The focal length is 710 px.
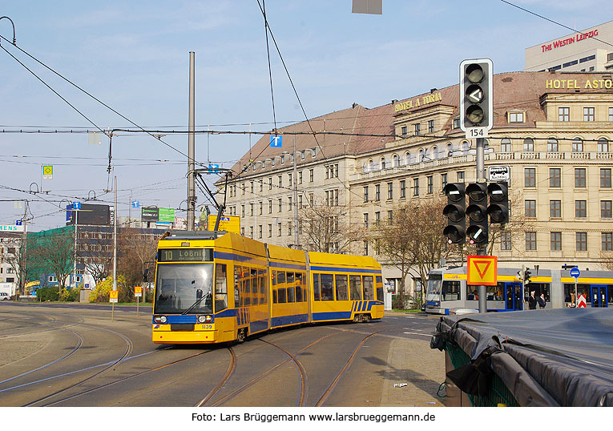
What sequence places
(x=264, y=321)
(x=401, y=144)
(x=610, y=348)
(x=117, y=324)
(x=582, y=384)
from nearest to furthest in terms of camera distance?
(x=582, y=384), (x=610, y=348), (x=264, y=321), (x=117, y=324), (x=401, y=144)

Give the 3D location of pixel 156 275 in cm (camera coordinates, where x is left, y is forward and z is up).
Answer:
(405, 1908, -162)

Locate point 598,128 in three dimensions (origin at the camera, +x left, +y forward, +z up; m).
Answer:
(-27.20, 65.56, 8.08)

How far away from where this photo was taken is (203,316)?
18484 mm

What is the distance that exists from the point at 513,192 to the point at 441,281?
22177 millimetres

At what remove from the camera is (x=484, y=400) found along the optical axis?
562 cm

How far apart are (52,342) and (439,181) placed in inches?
2099

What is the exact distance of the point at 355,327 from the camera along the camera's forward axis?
102ft

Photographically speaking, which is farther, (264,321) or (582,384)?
(264,321)

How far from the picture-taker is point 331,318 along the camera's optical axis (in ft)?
103

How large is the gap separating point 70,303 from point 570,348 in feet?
259

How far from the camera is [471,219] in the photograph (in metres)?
10.7

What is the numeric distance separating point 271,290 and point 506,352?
20.0 metres

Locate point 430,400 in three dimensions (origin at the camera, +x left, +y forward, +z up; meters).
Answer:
(-1.87, 10.63, -2.79)

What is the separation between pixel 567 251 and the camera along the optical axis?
66312 millimetres

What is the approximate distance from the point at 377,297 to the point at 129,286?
49942 millimetres

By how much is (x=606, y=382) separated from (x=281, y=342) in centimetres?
1947

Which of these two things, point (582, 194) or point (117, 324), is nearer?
point (117, 324)

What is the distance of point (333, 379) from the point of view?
43.7ft

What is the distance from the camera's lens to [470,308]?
46.8 metres

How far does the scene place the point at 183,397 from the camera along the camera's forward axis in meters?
10.7

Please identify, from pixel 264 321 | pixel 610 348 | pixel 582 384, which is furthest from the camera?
pixel 264 321

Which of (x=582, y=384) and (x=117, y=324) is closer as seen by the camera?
(x=582, y=384)
